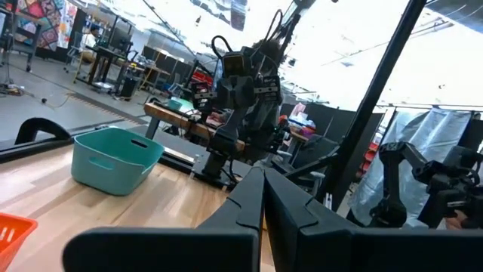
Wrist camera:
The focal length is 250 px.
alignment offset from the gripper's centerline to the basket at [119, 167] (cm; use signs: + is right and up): -24.8, -15.7
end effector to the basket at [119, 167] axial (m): 0.322
